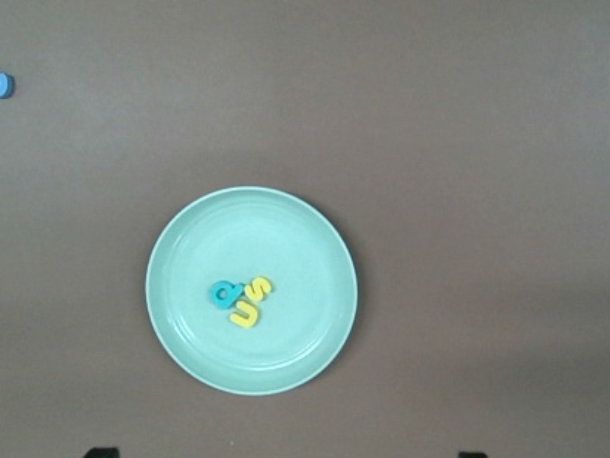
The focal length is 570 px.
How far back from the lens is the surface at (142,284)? 56.9 centimetres.
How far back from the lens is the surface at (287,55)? 53.5 centimetres.
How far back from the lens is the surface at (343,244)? 52.2 centimetres.
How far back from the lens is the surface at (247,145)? 54.7 centimetres.
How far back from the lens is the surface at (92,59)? 55.1 centimetres.
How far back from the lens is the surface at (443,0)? 51.8 centimetres.
